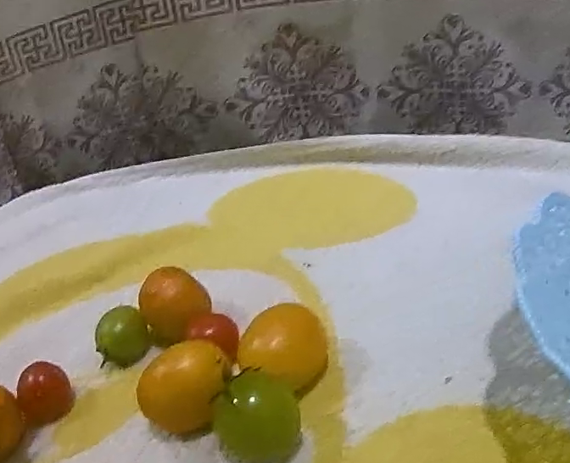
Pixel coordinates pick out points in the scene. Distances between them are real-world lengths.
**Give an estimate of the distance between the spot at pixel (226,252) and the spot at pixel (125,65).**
30.5 cm

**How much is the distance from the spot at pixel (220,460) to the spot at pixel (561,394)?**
14.1 cm

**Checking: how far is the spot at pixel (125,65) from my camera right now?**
52.1 cm

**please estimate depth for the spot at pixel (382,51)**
46.6 cm

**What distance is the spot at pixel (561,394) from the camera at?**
18.1 cm

